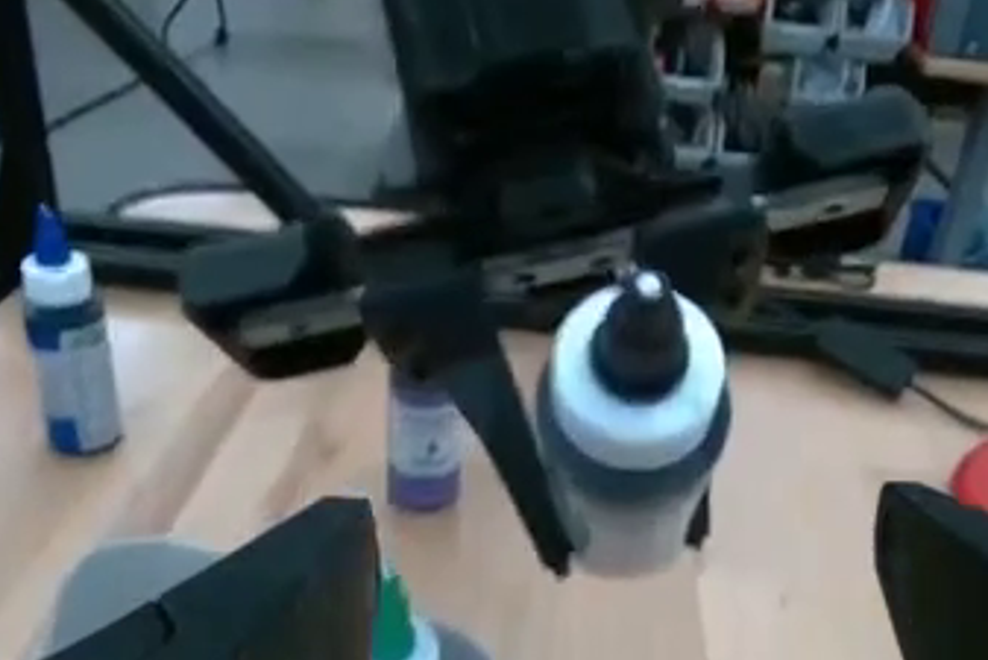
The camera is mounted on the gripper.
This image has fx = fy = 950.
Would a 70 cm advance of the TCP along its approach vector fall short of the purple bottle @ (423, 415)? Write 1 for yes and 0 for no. 0
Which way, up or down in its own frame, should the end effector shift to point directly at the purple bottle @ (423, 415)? down
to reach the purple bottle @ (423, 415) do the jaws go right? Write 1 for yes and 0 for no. 0
